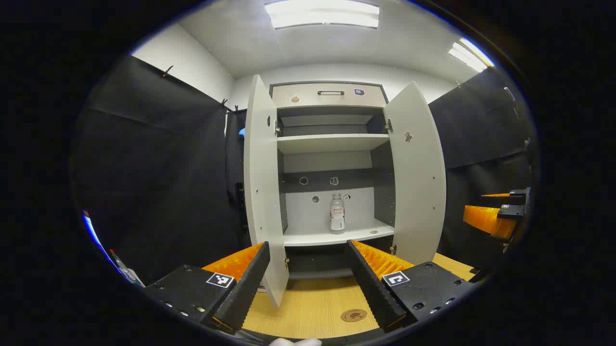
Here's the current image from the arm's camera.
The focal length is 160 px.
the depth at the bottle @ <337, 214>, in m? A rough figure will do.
Looks like 0.60 m.
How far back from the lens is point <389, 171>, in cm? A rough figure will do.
About 62 cm.
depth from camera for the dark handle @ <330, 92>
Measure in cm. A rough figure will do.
I'd say 55 cm.
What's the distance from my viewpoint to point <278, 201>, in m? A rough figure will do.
The camera is 0.51 m from point <278, 201>.
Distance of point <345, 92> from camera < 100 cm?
yes
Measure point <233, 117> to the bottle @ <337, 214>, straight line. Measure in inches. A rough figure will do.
I get 46 in.
